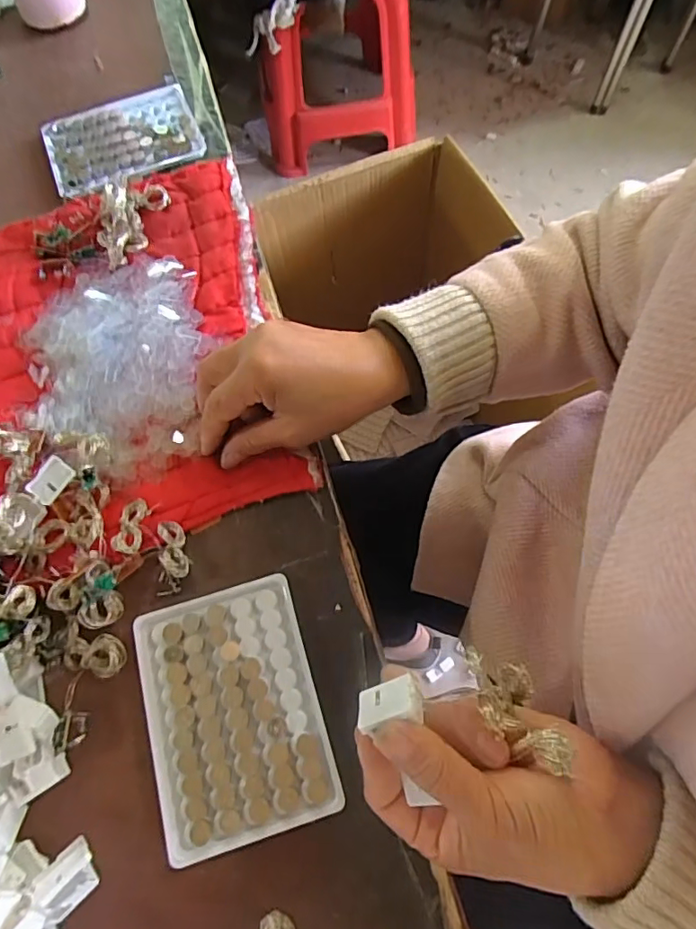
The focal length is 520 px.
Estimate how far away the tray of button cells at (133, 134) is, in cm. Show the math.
Edge pixels: (49, 164), (194, 118)
Physical size ≈ 13.6 cm
Size in pixels = √((194 − 49)² + (164 − 118)²) = 152 px
Depth = focal length × physical size / size in pixels = 520 × 13.6 / 152 = 46.5 cm
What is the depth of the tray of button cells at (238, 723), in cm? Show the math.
Edge pixels: (194, 598), (260, 840)
Physical size ≈ 14.2 cm
Size in pixels = √((260 − 194)² + (840 − 598)²) = 251 px
Depth = focal length × physical size / size in pixels = 520 × 14.2 / 251 = 29.4 cm
